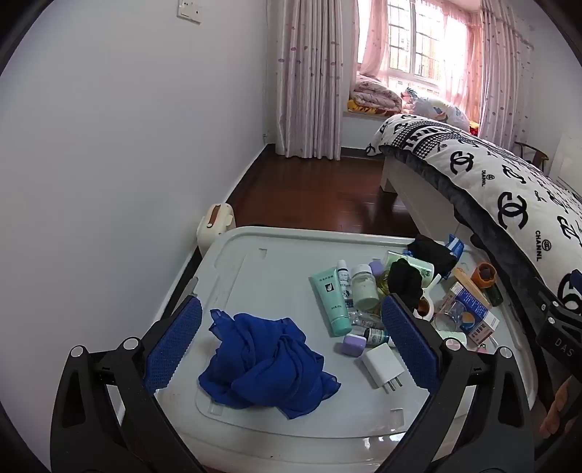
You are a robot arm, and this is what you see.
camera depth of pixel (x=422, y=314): 28.9 centimeters.
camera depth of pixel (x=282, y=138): 177.6 centimeters.
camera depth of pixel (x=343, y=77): 149.0 centimeters.
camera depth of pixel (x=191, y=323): 9.0 centimeters.
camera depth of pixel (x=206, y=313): 31.9 centimeters.
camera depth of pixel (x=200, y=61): 59.1 centimeters.
